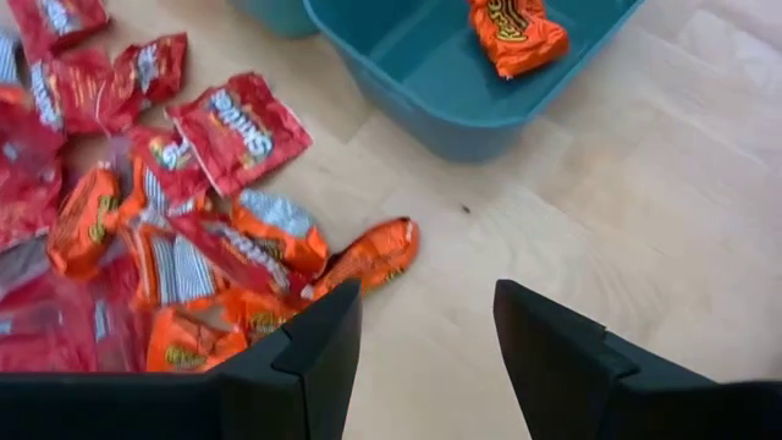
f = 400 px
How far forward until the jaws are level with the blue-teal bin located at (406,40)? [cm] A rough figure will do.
That'd be 21 centimetres.
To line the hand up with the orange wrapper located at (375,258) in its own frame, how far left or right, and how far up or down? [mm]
The alignment correction needed for the orange wrapper located at (375,258) in the end effector's frame is 21 millimetres to the left and 44 millimetres down.
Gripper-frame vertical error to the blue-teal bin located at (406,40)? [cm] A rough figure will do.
For the arm to point straight at the blue-teal bin located at (406,40), its up/down shift in the gripper's frame is 8 centimetres up.
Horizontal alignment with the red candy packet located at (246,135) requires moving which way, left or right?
The red candy packet located at (246,135)? left.
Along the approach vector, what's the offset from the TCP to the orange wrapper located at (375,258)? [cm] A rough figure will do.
11 centimetres along the approach axis.
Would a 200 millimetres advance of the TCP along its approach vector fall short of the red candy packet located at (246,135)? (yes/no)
no
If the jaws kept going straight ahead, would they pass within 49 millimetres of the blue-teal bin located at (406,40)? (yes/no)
no
